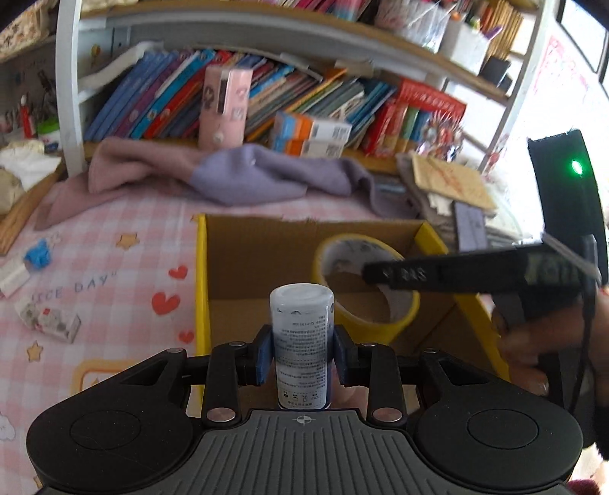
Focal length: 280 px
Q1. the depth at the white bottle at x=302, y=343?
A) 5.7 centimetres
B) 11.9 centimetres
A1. B) 11.9 centimetres

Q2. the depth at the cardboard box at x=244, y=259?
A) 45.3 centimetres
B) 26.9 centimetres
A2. B) 26.9 centimetres

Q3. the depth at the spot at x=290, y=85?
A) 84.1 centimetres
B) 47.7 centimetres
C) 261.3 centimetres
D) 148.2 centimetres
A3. B) 47.7 centimetres

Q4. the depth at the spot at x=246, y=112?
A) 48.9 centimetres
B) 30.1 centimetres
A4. A) 48.9 centimetres

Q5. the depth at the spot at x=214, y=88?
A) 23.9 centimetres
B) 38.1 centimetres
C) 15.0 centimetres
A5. B) 38.1 centimetres

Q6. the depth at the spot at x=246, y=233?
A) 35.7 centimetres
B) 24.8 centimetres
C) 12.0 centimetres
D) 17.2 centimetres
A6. B) 24.8 centimetres

